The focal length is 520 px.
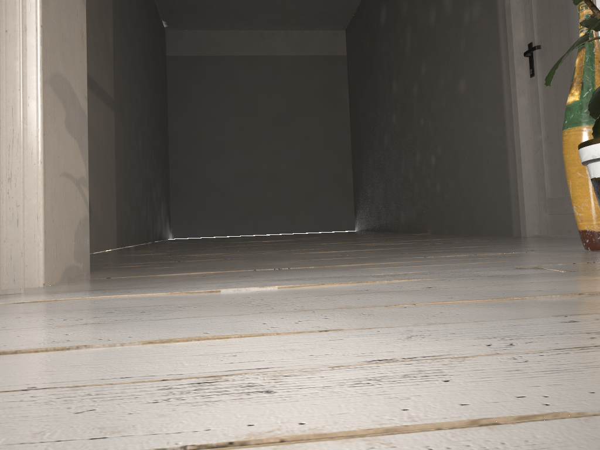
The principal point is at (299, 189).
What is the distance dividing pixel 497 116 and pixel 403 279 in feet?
8.30

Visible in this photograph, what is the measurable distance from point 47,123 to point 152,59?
506 cm

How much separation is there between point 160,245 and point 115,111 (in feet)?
3.78

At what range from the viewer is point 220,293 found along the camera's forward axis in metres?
1.08

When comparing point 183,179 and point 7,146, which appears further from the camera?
point 183,179

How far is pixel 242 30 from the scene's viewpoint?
299 inches

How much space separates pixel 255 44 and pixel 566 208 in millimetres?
5665

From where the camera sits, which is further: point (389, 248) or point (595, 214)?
point (389, 248)

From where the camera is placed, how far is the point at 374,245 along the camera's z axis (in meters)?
2.90

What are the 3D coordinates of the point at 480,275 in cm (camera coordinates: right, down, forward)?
(42, 20, 121)

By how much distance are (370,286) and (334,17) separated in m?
6.73

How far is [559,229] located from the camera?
2924 millimetres

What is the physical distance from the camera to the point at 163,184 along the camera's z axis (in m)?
6.74

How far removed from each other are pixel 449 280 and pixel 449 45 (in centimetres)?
334

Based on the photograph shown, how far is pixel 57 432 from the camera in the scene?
1.16ft

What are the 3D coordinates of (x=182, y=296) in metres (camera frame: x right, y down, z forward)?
(-0.24, 0.22, 1.06)

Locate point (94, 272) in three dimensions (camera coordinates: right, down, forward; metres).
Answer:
(-0.69, 0.28, 1.74)

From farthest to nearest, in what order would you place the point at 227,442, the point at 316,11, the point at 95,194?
the point at 316,11, the point at 95,194, the point at 227,442

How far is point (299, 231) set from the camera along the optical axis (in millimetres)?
7488

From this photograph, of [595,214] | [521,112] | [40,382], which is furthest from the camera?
[521,112]

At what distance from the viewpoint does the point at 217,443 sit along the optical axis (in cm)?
33

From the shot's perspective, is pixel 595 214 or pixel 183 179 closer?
pixel 595 214

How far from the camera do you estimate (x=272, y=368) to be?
50 centimetres
